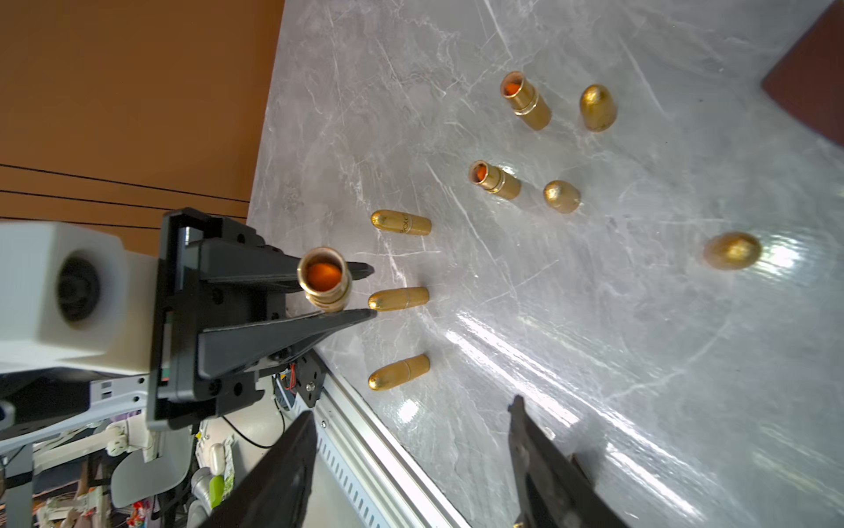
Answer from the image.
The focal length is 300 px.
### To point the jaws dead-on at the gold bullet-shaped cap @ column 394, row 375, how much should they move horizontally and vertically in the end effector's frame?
Left: 0.019 m and down: 0.121 m

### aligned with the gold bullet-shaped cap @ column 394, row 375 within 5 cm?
No

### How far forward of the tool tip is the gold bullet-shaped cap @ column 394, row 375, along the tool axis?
Around 0.134 m

